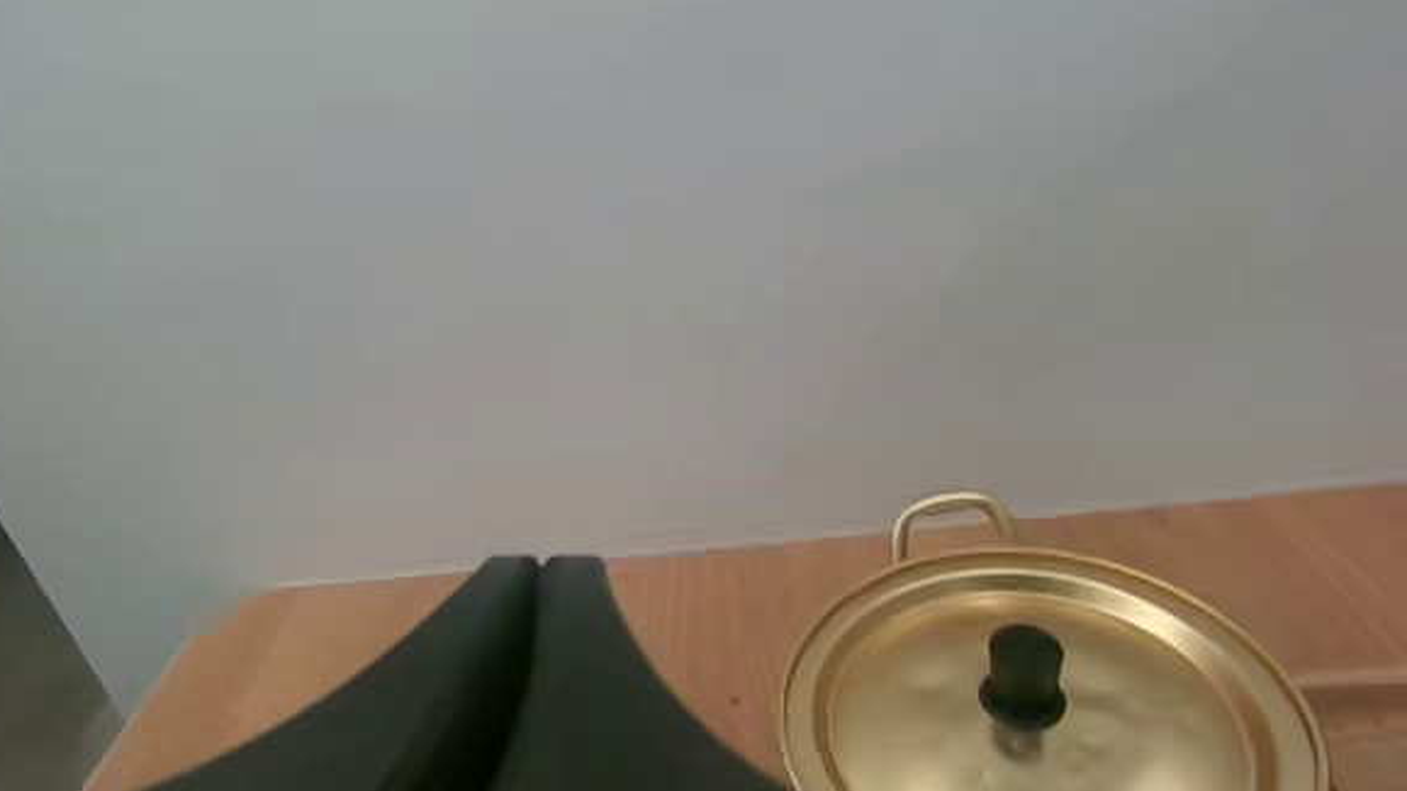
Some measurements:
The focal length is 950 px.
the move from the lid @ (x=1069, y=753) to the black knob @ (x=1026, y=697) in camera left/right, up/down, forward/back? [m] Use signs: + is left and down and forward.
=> 0.011, -0.015, 0.009
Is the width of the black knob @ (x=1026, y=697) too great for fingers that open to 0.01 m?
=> Yep
